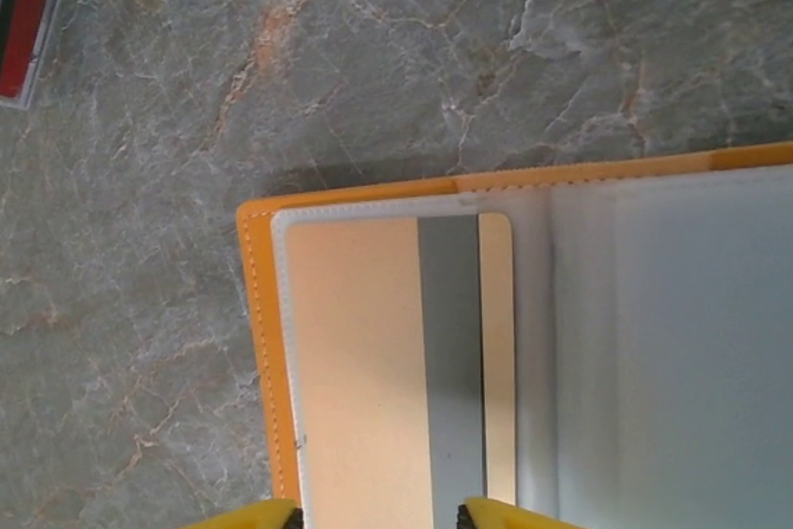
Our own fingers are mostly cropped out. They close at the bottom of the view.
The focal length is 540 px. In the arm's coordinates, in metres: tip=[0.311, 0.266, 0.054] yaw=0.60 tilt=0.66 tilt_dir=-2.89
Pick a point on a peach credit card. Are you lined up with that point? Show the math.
Peach credit card: at (352, 392)
Where the gripper would land if lowered straight down: (451, 463)
Gap right in the picture ≈ -0.026 m
Gap up in the picture ≈ 0.010 m
Picture right, in the arm's axes = (cos(yaw), sin(yaw)) = (cos(0.60), sin(0.60)) = (0.825, 0.565)
Picture up, in the arm's axes = (-sin(yaw), cos(yaw)) = (-0.565, 0.825)
Move = gap right × picture right + gap up × picture up = -0.026 × (0.825, 0.565) + 0.010 × (-0.565, 0.825) = (-0.027, -0.006) m
Target = tip + move = (0.311, 0.266) + (-0.027, -0.006) = (0.284, 0.260) m
Distance to move = √((-0.027)² + (-0.006)²) = 0.028 m
Lined up (within 0.02 m)? 0.028 ≥ 0.02, so no
